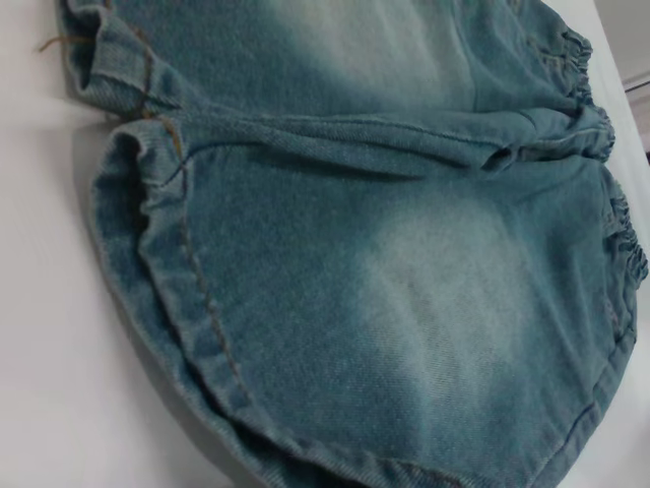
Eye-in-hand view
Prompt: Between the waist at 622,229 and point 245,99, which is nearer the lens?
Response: Point 245,99.

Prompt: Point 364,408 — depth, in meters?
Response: 0.217 meters.

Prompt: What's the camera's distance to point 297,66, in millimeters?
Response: 249 millimeters.

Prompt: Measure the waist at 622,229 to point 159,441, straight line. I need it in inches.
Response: 17.8 inches.

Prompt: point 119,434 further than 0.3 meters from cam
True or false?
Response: False.

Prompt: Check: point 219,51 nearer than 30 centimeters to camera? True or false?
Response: True.

